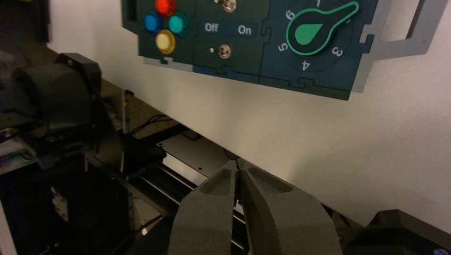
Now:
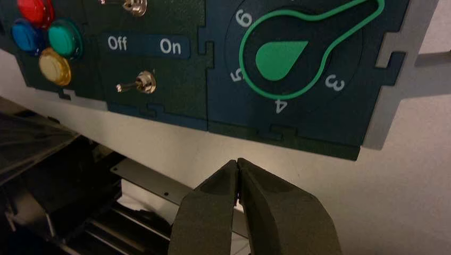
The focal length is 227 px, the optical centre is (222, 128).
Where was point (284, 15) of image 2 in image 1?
[311, 11]
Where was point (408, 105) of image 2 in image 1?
[394, 86]
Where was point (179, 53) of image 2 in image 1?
[249, 34]
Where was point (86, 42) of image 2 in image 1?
[191, 26]
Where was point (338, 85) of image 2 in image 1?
[339, 52]
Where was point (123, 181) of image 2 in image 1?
[167, 153]
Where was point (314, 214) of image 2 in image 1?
on the gripper
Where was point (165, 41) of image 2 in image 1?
[241, 26]
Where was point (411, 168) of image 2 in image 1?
[397, 134]
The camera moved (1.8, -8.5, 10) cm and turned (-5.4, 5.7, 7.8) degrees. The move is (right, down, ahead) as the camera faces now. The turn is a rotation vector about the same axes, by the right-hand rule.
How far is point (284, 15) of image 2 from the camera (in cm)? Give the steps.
In image 1: (311, 11)
Lens distortion: small
With the camera's turn undone = (311, 11) rotated by (5.4, -5.7, -7.8) degrees = (272, -23)
Shift in y = -23 - 15 = -38 px
Pixels from centre = -23 - 128 = -151 px
Depth = (focal length × move down - pixels from centre × move ahead) / shift = (227 × (-8.5) - (-151) × 10) / (-38) = (-1929.5 - (-1510)) / (-38) = -419.5 / (-38) = 11.0 cm
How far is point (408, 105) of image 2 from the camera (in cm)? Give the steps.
In image 1: (394, 86)
Lens distortion: small
With the camera's turn undone = (394, 86) rotated by (5.4, -5.7, -7.8) degrees = (357, 46)
Shift in y = 46 - 105 = -59 px
Pixels from centre = 46 - 128 = -82 px
Depth = (focal length × move down - pixels from centre × move ahead) / shift = (227 × (-8.5) - (-82) × 10) / (-59) = (-1929.5 - (-820)) / (-59) = -1109.5 / (-59) = 18.8 cm
